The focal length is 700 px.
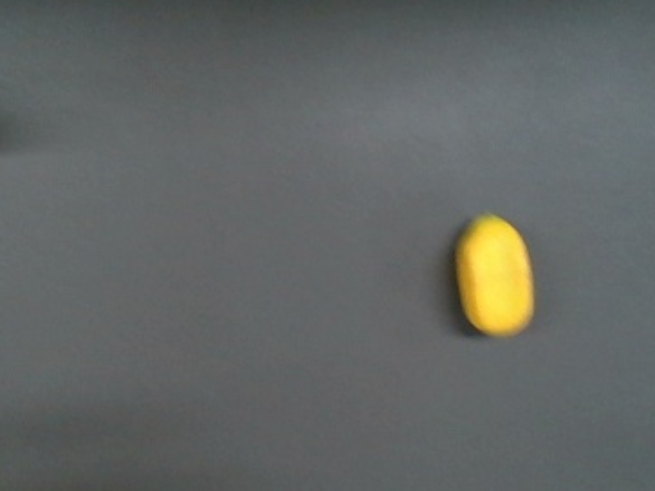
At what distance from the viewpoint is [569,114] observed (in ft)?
1.832

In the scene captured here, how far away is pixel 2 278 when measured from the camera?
0.520 meters

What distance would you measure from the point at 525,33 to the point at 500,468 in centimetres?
34.4

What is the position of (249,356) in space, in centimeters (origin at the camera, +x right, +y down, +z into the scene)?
(-6.1, 8.8, 54.1)

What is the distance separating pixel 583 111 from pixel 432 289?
18.1 cm

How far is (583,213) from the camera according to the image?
563 mm

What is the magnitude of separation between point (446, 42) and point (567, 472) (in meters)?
0.357

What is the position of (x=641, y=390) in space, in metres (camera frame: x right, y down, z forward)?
(0.255, 0.119, 0.574)

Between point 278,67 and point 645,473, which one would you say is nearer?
point 278,67

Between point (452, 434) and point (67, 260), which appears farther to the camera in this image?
point (452, 434)

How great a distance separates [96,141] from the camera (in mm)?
523

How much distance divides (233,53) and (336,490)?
0.352 m

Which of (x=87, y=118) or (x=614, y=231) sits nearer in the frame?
(x=87, y=118)

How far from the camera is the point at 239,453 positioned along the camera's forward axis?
1.782ft

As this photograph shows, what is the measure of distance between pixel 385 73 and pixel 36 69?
26.2 cm

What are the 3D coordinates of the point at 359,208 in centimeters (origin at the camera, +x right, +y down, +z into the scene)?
(2.4, -2.8, 54.5)

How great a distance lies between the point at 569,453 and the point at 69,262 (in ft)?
1.408

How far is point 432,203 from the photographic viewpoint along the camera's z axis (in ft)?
1.806

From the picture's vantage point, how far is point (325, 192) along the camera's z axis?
0.542 m

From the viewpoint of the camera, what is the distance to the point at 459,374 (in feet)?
1.831

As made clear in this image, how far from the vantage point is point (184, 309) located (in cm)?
53.4
